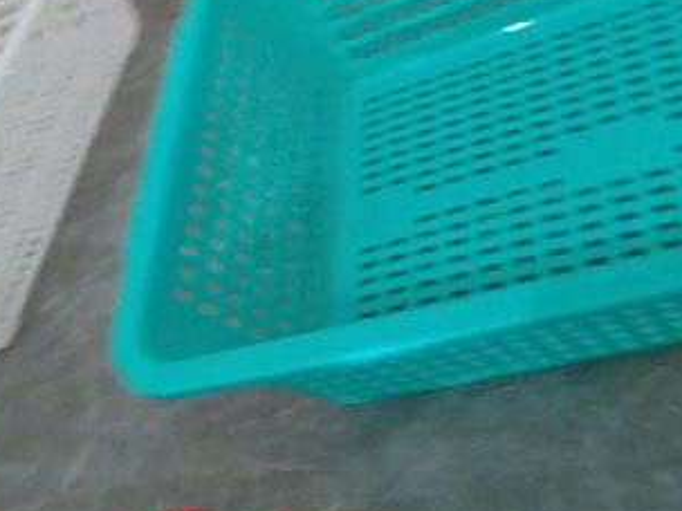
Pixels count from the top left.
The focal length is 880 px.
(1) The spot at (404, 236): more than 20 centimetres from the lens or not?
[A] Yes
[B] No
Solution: A
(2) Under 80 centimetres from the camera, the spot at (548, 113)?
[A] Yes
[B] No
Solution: A
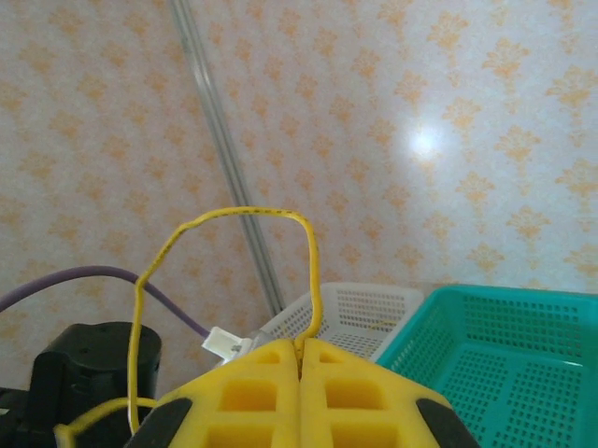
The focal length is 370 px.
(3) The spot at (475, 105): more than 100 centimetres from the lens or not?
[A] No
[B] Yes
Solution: A
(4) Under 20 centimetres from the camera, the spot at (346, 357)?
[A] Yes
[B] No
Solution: A
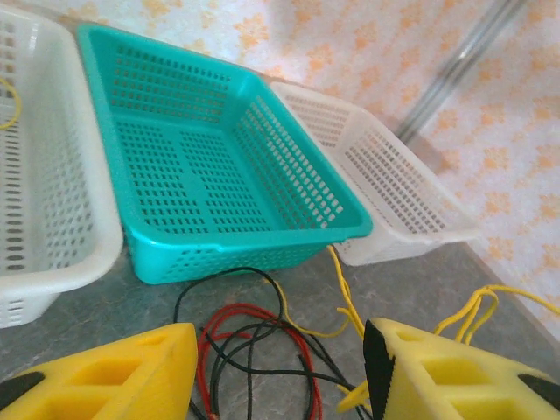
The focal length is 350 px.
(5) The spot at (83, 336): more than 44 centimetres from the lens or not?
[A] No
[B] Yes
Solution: A
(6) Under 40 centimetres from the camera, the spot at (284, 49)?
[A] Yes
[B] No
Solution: B
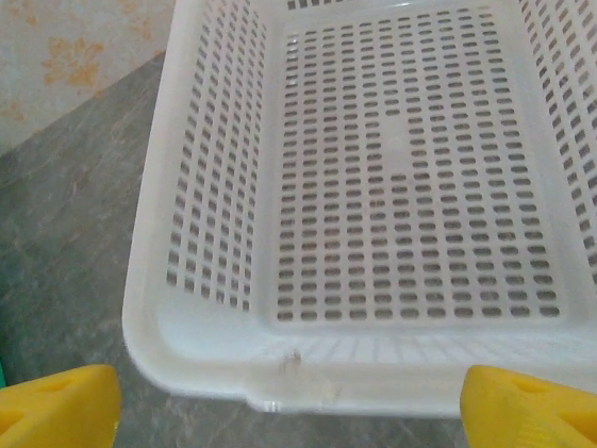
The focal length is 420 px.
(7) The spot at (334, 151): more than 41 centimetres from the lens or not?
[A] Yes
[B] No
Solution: B
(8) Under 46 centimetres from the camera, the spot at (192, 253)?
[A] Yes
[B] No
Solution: A
